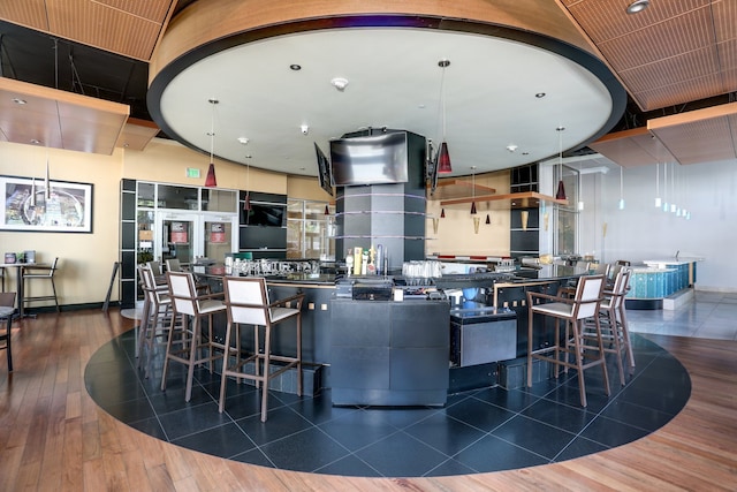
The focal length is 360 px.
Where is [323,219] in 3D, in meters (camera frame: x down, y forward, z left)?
(-0.87, 11.93, 1.49)

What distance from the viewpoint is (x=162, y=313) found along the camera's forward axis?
6137 millimetres

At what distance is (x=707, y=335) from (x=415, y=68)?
6.41 meters

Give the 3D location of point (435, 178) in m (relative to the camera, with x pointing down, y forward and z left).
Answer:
(-1.07, 5.73, -1.06)

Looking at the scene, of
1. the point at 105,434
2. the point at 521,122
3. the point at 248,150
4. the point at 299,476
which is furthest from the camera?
the point at 248,150

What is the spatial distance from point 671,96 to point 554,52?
2.35 m

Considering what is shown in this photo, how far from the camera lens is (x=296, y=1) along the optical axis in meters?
3.05

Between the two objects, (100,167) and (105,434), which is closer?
(105,434)

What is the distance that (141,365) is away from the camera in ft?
14.1

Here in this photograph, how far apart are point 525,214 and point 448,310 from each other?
9170mm

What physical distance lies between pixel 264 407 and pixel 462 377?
1917 millimetres

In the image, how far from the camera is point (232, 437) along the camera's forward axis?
2777 millimetres

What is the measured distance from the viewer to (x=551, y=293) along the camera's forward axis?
4.55 meters

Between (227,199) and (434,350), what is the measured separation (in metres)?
7.77

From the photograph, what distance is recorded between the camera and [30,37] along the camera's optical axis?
15.7 ft

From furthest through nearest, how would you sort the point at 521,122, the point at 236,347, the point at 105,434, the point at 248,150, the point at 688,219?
1. the point at 688,219
2. the point at 248,150
3. the point at 521,122
4. the point at 236,347
5. the point at 105,434

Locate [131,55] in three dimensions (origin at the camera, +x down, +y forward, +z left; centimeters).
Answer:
(-201, 386, 251)

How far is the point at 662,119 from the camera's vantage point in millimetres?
5199

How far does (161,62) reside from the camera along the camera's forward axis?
13.1 ft

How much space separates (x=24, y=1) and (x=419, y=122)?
14.6 feet

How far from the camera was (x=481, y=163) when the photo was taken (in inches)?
330

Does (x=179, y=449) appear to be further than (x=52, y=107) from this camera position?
No
